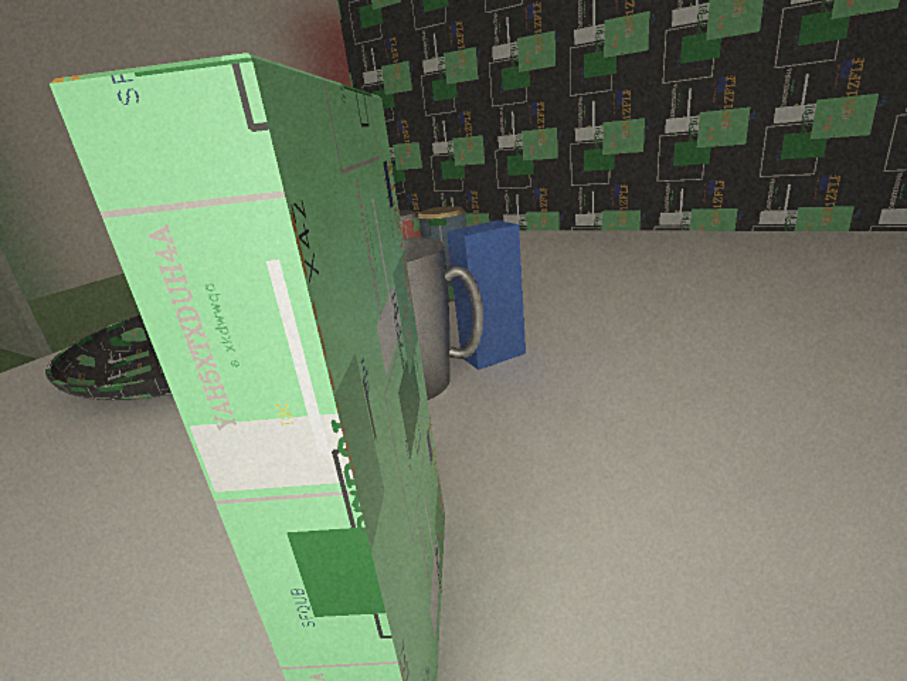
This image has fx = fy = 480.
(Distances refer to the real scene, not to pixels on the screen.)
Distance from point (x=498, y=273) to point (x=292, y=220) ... 373 millimeters
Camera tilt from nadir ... 66 deg
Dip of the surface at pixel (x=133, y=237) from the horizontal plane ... 90 deg
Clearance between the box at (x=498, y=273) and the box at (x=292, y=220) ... 196 millimeters
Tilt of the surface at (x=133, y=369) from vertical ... 90 deg
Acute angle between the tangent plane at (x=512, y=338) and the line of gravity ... 0 deg
